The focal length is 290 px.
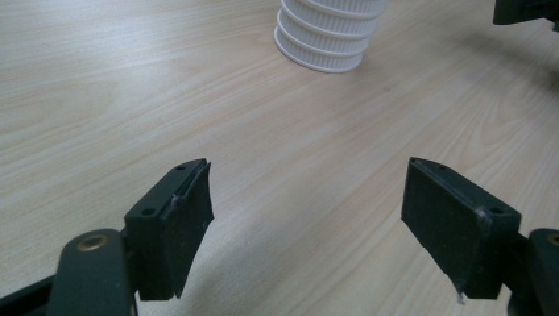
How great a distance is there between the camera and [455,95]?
0.805 feet

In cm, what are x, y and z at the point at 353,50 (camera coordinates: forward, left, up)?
(21.8, -5.8, 8.2)

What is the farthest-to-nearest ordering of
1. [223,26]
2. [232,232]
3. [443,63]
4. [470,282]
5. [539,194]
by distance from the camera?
1. [443,63]
2. [223,26]
3. [539,194]
4. [232,232]
5. [470,282]

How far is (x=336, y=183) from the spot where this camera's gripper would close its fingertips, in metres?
0.055

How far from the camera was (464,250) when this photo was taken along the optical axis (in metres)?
0.070

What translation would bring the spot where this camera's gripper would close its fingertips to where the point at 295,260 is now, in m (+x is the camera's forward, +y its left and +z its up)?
(0.018, 0.003, -0.040)

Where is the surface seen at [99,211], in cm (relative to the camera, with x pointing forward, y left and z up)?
(12.7, 8.0, -2.4)

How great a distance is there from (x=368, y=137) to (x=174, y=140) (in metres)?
0.122

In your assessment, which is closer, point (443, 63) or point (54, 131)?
point (54, 131)

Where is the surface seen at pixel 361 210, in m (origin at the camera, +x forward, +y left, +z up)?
(0.154, -0.045, -0.028)

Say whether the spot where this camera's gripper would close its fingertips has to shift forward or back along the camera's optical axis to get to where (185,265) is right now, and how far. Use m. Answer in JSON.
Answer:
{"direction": "back", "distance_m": 0.038}

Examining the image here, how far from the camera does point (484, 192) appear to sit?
0.073m

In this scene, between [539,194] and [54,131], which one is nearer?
[54,131]

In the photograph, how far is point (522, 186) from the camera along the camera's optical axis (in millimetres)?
191

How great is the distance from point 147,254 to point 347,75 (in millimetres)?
206

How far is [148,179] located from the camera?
14.1 centimetres

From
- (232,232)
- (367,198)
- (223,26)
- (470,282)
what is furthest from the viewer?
(223,26)

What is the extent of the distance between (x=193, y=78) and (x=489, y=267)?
0.602 ft

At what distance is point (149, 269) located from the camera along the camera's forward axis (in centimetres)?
6.4

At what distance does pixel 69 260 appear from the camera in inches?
2.21

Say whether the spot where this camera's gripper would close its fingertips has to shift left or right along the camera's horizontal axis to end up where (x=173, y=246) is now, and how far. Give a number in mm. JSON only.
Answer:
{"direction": "left", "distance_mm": 36}

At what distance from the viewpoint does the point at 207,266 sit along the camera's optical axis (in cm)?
12.1

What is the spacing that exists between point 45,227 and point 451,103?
0.916ft

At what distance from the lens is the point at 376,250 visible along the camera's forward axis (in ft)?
0.462

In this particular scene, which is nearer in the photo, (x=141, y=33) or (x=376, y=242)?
(x=376, y=242)

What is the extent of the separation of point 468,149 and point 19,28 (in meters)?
0.320

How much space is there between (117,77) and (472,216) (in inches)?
7.76
